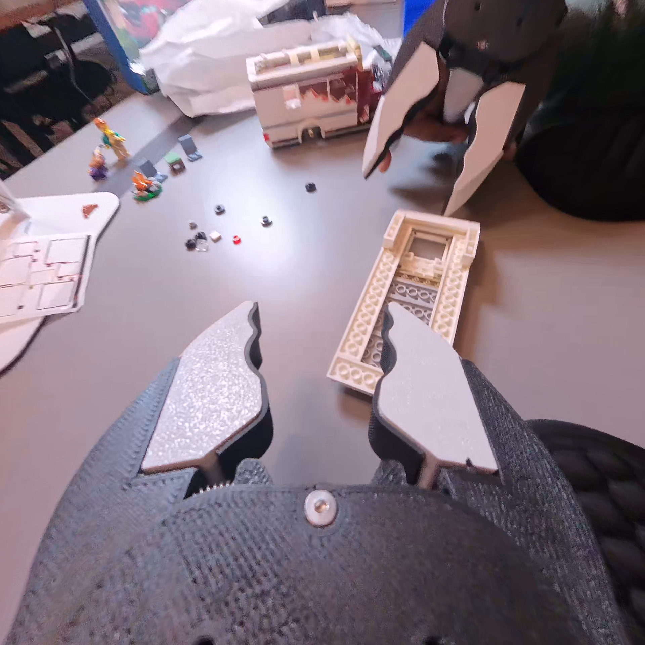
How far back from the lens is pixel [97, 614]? about 3.8cm
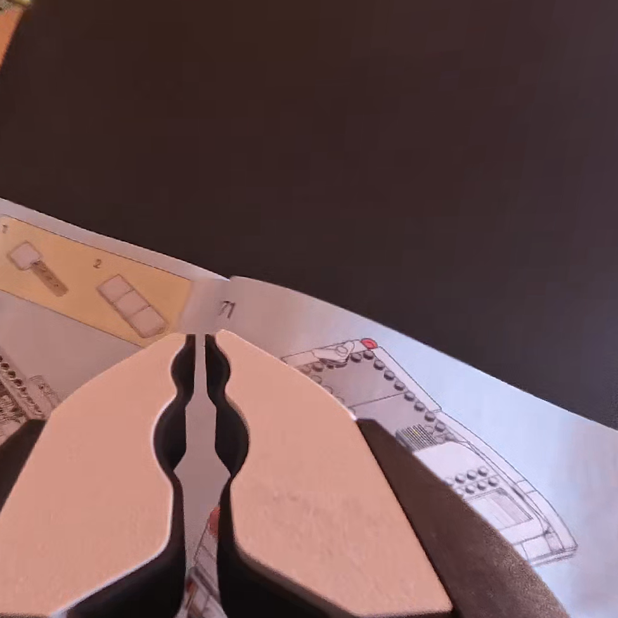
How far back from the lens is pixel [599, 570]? about 18.4cm
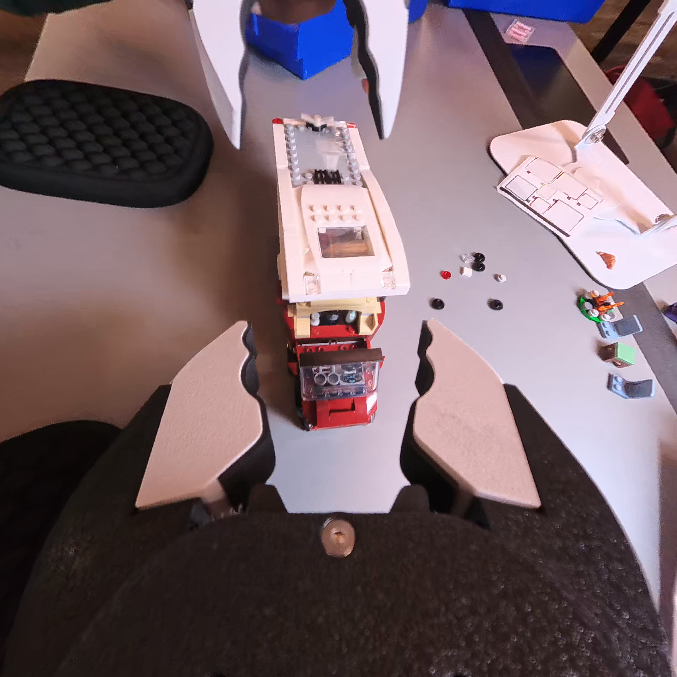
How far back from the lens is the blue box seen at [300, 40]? about 30.3cm
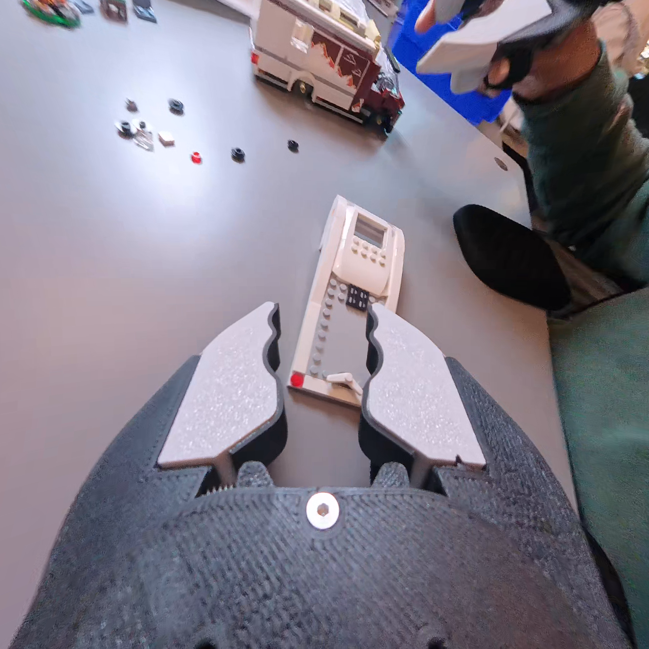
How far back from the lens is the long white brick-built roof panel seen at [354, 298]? about 19.3cm
